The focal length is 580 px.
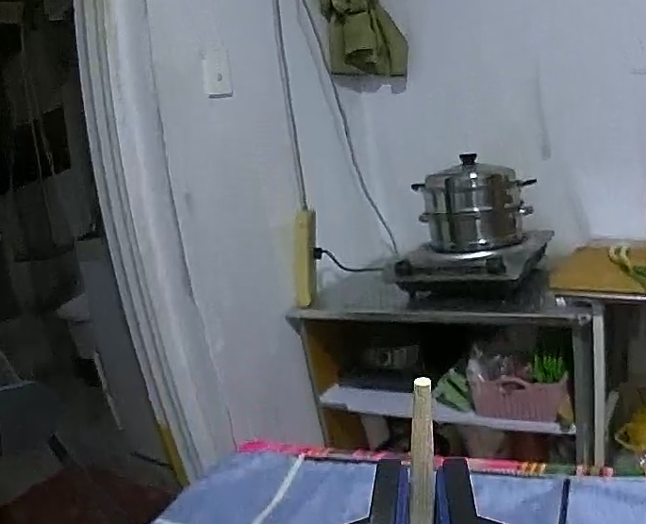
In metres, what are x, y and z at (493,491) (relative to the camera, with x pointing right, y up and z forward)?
(0.167, -0.229, 0.529)

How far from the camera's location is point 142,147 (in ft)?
3.913

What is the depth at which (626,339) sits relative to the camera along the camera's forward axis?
4.212 ft

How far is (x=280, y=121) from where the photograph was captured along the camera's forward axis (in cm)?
144.0

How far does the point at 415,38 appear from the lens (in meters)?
1.605

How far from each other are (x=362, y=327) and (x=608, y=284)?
69.2 centimetres

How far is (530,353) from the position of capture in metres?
1.197

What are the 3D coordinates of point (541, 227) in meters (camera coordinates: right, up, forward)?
(0.596, 0.103, 1.517)

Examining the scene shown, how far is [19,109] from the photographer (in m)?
2.736

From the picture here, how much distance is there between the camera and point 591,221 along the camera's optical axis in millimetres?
1435

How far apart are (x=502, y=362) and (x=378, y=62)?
3.030 ft

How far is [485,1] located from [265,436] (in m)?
1.304

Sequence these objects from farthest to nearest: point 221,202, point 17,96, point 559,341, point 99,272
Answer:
1. point 17,96
2. point 99,272
3. point 221,202
4. point 559,341

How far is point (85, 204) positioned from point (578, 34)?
2412mm

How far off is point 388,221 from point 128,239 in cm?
85.1

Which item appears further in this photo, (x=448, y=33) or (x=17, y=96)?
(x=17, y=96)

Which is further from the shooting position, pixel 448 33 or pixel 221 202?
pixel 448 33

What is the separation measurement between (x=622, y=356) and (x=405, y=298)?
1.829ft

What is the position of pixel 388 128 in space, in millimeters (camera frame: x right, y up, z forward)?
(188, 407, 1726)

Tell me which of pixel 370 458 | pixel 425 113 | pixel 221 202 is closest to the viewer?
pixel 370 458

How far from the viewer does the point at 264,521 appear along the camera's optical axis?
0.574 metres

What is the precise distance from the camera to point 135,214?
3.990 ft

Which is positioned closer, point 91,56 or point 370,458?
point 370,458
